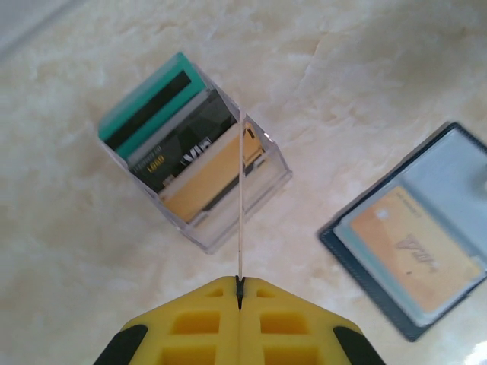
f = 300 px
Question: How wide does the tan card at (x=424, y=260) measure? Give it in metres. Leave out the unit.
Answer: 0.054

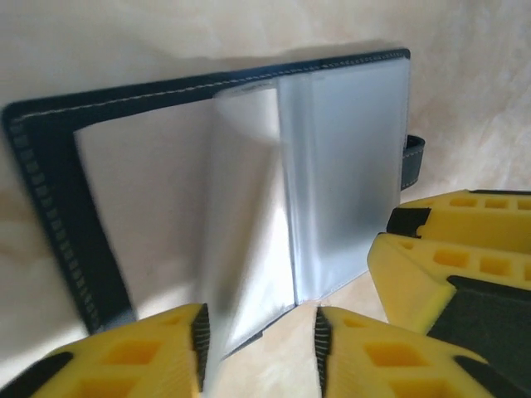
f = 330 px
Question: How wide does the card holder measure? Give it in metres. Leave out the unit.
Answer: 0.097

